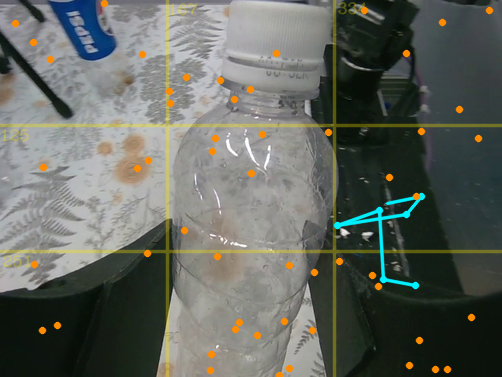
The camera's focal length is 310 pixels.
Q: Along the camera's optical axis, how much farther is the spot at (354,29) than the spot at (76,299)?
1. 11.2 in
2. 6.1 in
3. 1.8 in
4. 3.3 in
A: 1
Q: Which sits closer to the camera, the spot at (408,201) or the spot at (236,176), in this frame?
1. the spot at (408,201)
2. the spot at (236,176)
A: 2
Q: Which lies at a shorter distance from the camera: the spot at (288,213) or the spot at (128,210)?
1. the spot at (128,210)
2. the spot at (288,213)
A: 2
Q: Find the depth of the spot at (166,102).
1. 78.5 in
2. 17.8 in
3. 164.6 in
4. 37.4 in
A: 2
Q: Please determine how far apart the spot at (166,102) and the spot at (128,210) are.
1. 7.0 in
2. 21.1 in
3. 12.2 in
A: 1
